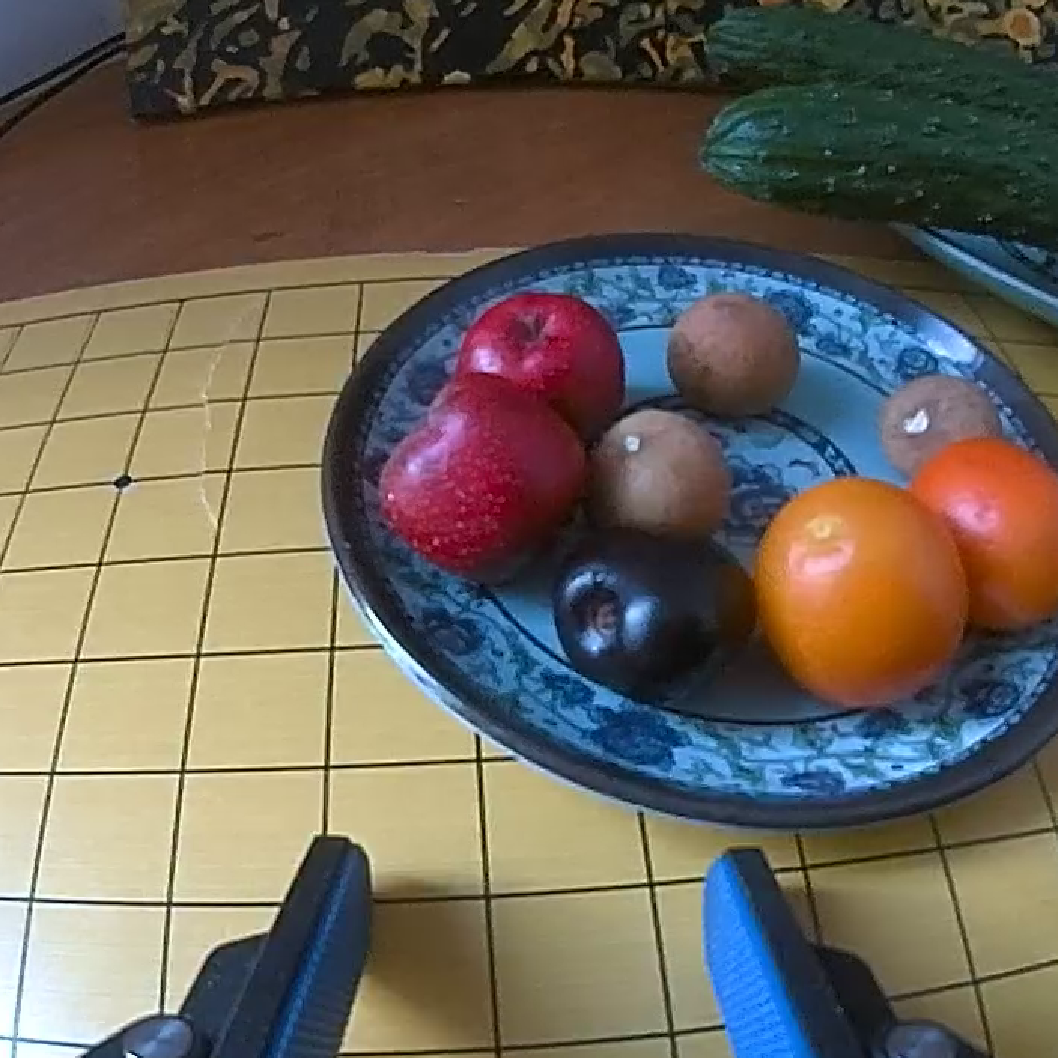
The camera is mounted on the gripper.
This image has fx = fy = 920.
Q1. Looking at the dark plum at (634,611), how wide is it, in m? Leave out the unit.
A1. 0.028

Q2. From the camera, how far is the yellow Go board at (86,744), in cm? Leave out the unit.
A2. 14.0

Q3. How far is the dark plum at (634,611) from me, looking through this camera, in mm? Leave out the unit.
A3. 124

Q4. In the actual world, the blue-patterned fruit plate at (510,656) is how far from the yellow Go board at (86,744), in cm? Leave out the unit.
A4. 7.2

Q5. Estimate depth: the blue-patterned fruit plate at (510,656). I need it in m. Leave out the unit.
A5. 0.144

